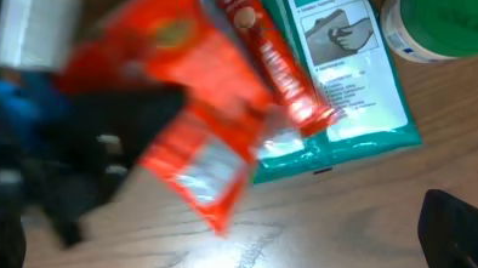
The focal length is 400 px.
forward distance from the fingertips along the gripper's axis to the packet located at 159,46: 161 mm.
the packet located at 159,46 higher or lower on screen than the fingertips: Higher.
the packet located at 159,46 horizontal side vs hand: Left.
